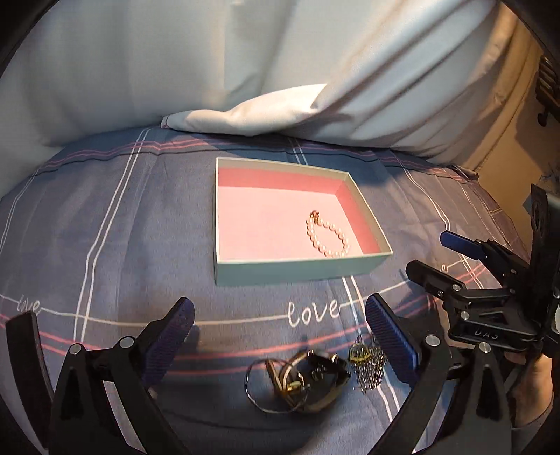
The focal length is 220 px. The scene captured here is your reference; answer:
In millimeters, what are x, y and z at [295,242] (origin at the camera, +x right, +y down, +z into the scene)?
(19, 8, 268)

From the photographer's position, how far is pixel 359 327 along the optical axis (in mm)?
216

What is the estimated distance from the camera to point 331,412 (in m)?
0.14

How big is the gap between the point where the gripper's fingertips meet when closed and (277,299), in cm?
8.7

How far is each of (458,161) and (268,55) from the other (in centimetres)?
85.5

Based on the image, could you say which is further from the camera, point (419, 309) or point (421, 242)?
point (421, 242)

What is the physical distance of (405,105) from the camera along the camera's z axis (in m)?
0.30

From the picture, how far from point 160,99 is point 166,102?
0.01 m

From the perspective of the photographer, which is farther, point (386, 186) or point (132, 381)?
point (386, 186)

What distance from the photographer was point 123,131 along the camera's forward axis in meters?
0.33

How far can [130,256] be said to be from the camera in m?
0.20

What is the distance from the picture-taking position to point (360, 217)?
290mm

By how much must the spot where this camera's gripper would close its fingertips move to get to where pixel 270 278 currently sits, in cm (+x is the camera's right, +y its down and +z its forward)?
(-0.9, 0.7, 7.8)

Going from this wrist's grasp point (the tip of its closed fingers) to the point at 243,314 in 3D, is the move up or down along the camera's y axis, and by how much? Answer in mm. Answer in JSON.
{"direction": "down", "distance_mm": 40}

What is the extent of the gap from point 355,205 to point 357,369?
22.1 centimetres

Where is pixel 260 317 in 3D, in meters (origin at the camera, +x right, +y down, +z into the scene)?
(-0.019, 0.078, 0.194)

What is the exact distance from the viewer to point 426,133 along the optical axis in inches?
16.43

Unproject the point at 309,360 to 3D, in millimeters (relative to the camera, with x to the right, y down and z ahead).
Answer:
(26, 111, 168)

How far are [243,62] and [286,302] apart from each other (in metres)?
0.39

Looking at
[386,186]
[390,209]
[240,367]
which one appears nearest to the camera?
[240,367]

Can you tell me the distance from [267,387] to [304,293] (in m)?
0.11

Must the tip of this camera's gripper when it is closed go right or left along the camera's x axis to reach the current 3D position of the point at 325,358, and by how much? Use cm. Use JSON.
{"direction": "right", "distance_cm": 3.8}

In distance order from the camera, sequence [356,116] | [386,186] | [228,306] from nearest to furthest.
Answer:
[228,306]
[356,116]
[386,186]

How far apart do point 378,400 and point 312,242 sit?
20.8 centimetres

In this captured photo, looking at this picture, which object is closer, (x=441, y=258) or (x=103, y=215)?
(x=103, y=215)

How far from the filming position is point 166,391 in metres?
0.13

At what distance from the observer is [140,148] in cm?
30.8
